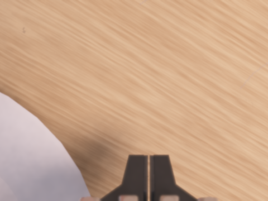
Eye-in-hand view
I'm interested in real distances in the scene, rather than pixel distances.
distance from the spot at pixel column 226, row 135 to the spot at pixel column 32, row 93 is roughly 0.121 meters
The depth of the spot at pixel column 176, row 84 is 0.167 meters.
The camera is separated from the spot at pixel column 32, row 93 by 0.164 meters.
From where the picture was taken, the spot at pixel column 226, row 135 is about 0.170 meters away.
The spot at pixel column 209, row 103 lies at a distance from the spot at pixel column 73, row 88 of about 0.083 meters.
